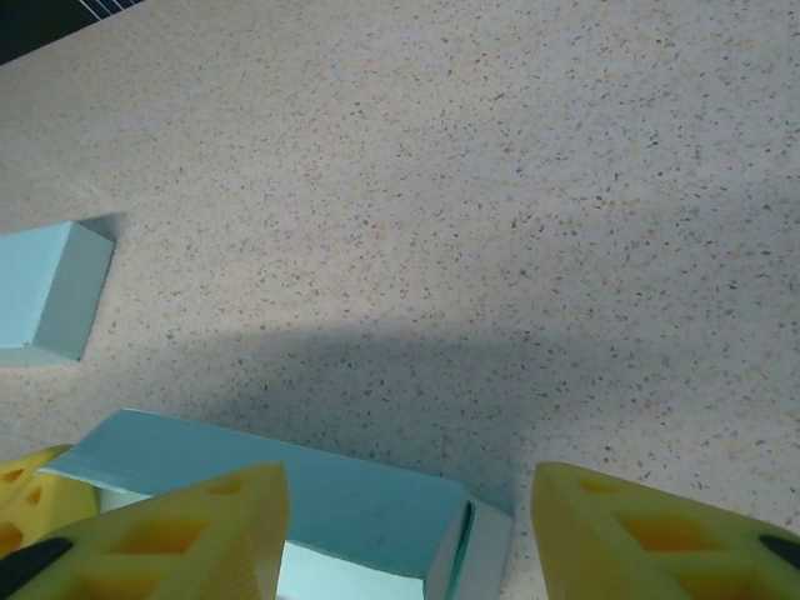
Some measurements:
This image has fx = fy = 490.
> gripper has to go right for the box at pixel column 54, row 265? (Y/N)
N
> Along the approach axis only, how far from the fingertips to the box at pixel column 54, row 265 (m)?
Around 0.276 m forward.
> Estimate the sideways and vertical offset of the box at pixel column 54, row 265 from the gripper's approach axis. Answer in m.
It's 0.268 m left and 0.064 m down.
